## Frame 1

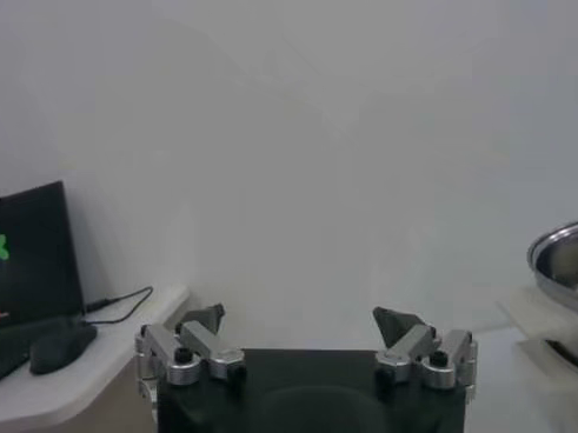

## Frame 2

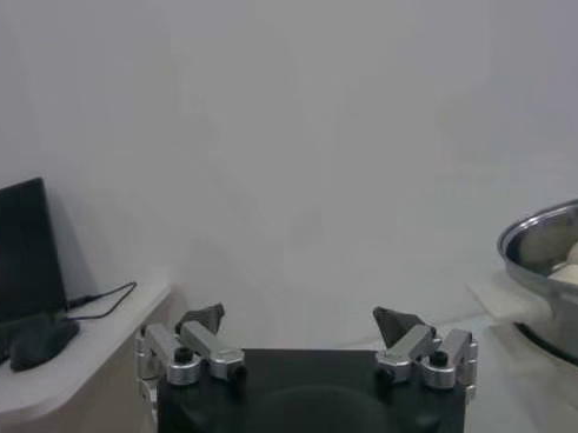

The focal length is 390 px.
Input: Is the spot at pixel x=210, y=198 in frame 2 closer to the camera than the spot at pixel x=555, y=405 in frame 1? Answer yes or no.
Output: No
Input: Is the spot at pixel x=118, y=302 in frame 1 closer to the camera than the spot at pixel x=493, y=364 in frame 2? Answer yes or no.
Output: No
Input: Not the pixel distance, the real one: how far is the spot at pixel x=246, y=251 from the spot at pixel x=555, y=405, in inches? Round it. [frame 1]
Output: ~20 in
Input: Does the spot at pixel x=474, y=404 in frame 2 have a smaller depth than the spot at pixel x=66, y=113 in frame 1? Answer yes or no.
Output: Yes
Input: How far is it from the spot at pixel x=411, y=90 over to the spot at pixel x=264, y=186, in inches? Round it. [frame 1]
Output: ~12 in
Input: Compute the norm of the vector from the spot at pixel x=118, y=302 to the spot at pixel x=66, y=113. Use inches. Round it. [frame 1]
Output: ~15 in
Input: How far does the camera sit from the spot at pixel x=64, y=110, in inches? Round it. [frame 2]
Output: ~28 in
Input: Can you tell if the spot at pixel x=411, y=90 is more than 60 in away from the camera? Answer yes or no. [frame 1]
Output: No
